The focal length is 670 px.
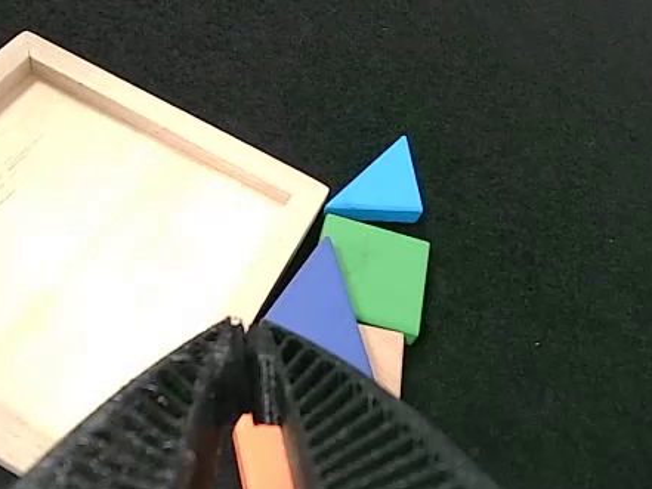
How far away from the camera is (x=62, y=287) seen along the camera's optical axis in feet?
0.635

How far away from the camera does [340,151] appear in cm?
24.1

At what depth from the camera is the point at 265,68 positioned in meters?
0.253

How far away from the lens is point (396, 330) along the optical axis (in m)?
0.207

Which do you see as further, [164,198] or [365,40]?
[365,40]

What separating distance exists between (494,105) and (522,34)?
0.157 ft

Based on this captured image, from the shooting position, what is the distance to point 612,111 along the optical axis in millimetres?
284

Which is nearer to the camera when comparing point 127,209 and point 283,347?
point 283,347

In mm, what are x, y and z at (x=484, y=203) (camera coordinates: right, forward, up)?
(57, 244, 15)

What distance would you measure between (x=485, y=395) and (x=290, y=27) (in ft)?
0.518

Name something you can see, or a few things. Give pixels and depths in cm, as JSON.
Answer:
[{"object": "blue triangle", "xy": [382, 183], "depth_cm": 22.8}, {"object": "green square", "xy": [382, 275], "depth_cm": 21.3}, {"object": "violet triangle", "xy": [315, 303], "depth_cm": 20.1}]

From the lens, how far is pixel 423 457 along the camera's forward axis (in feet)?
0.308

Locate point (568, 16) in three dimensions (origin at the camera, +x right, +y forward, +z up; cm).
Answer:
(10.9, 30.8, 10.3)

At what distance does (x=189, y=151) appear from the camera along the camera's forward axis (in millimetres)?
225

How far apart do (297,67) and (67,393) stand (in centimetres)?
14.6

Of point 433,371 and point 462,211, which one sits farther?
point 462,211

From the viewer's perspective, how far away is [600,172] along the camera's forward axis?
0.265 m

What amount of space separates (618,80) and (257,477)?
8.97 inches
